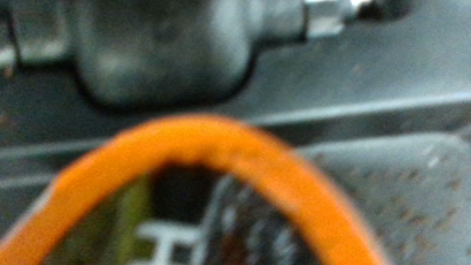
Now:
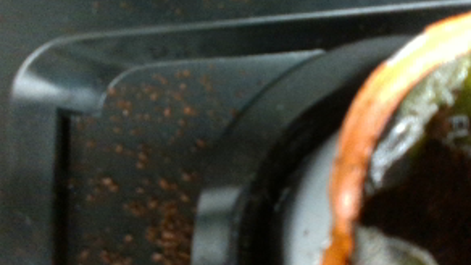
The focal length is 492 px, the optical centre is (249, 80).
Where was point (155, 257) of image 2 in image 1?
out of view
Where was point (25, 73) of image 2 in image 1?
out of view
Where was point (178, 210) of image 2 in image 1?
out of view
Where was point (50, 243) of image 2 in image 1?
out of view
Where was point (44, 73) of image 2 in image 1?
out of view
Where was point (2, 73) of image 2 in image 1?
out of view
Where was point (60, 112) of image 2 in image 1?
out of view
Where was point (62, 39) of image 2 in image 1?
out of view
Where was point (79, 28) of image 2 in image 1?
out of view
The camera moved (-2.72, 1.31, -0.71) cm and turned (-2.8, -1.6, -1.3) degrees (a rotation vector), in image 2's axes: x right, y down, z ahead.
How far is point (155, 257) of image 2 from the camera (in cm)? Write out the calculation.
In image 1: out of view, so can't triangulate
Depth by eye ≈ 6.8 cm
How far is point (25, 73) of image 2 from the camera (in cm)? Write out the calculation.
In image 1: out of view, so can't triangulate
Depth by eye ≈ 6.7 cm
